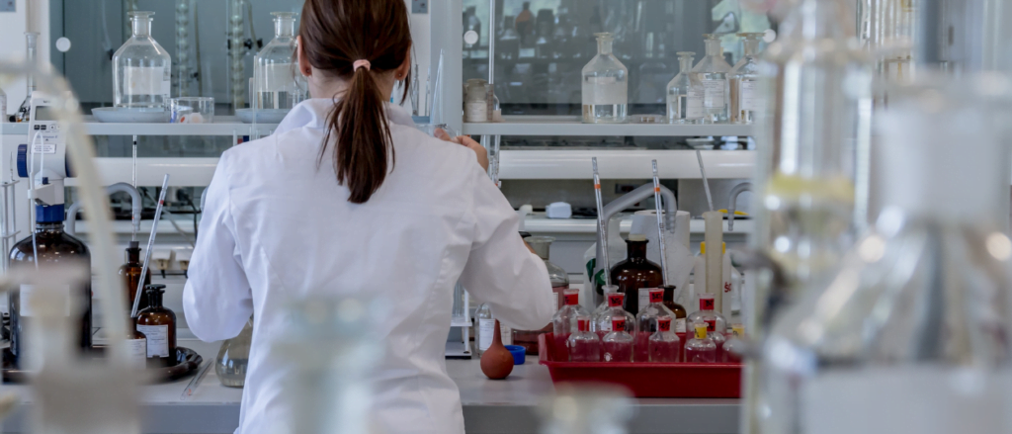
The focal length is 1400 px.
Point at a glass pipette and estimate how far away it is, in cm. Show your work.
Pixel: (150, 245)
Edges: (132, 316), (167, 173)
Size in the image = sqrt((167 - 132)^2 + (316 - 173)^2) = 147 px
Actual size ≈ 30.4 cm
Depth = focal length * actual size / size in the image = 1400 * 30.4 / 147 = 289.5 cm
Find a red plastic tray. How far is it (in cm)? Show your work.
Pixel: (646, 376)
Edges: (538, 361), (740, 386)
Size in the image = sqrt((740 - 538)^2 + (386 - 361)^2) = 204 px
Actual size ≈ 40.1 cm
Depth = focal length * actual size / size in the image = 1400 * 40.1 / 204 = 275.2 cm
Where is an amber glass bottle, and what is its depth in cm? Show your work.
Pixel: (47, 253)
Edges: (17, 364), (53, 207)
Size in the image = sqrt((53 - 17)^2 + (364 - 207)^2) = 161 px
Actual size ≈ 32.2 cm
Depth = focal length * actual size / size in the image = 1400 * 32.2 / 161 = 280.0 cm
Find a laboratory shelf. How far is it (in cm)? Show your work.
Pixel: (598, 128)
Edges: (464, 126), (752, 130)
Size in the image = sqrt((752 - 464)^2 + (130 - 126)^2) = 288 px
Actual size ≈ 62.9 cm
Depth = focal length * actual size / size in the image = 1400 * 62.9 / 288 = 305.8 cm
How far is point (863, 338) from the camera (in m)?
1.271
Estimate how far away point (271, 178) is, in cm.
231.1
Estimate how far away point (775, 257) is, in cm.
134.1
